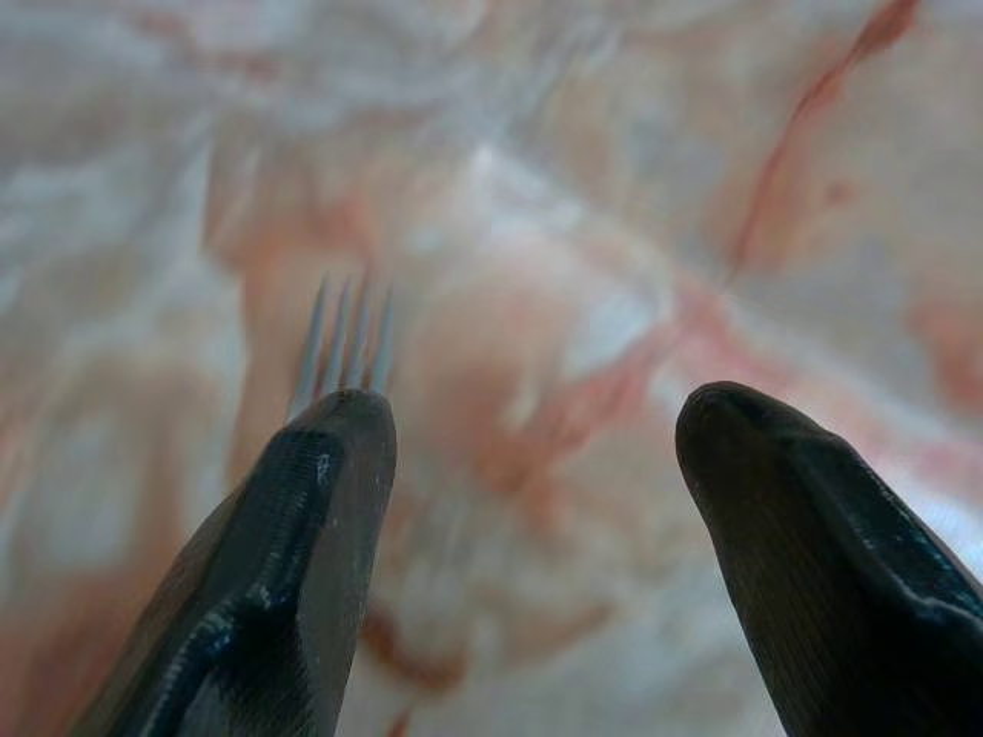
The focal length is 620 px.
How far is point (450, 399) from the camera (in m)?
0.17
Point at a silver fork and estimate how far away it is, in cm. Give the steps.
Position in the image: (357, 372)
Edges: (306, 343), (391, 363)
Size in the image = sqrt((391 - 306)**2 + (363 - 343)**2) = 87 px
Real size ~ 2.6 cm
Depth = focal length * real size / size in the image = 620 * 2.6 / 87 = 18.5 cm
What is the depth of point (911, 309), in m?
0.20
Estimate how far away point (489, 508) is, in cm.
15.3
